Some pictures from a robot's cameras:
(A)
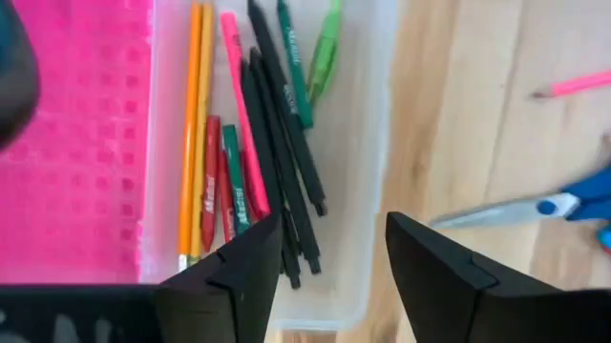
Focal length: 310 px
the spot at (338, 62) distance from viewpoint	0.203 metres
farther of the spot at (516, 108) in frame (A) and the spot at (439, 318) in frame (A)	The spot at (516, 108) in frame (A)
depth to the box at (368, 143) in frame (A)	0.209 metres
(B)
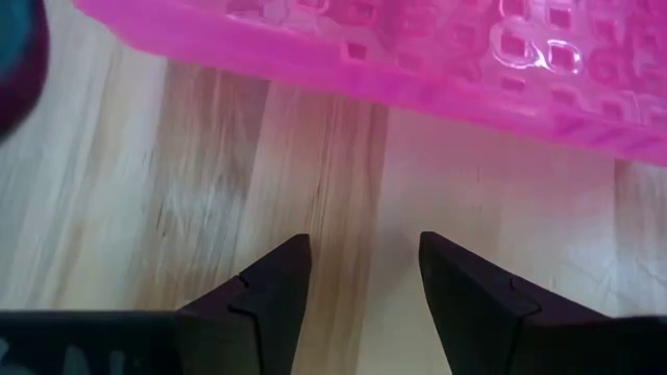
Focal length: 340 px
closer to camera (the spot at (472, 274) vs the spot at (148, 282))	The spot at (472, 274)
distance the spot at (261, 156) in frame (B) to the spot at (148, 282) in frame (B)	0.050 metres
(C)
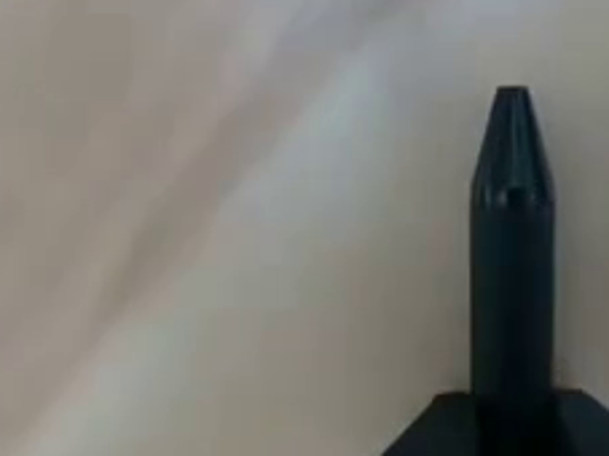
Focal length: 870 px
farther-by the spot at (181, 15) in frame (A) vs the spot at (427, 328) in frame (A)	0.107 metres
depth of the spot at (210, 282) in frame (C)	0.114 metres
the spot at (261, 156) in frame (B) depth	0.107 metres
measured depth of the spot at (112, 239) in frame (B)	0.098 metres
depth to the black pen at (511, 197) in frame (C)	0.095 metres
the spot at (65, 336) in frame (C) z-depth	0.120 metres
